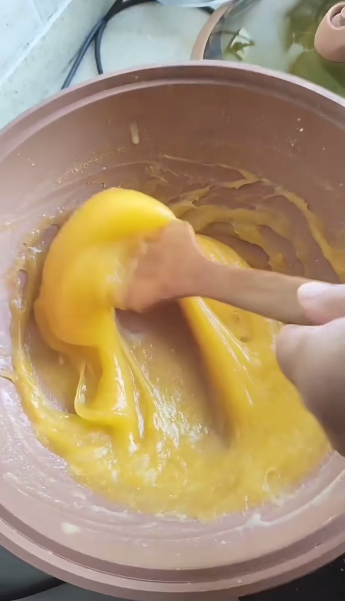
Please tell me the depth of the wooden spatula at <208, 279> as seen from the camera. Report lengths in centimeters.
55.8 centimeters
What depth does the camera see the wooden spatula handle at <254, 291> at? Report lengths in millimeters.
534 millimeters
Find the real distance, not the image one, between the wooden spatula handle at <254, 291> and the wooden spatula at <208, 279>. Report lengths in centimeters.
3.8 centimeters
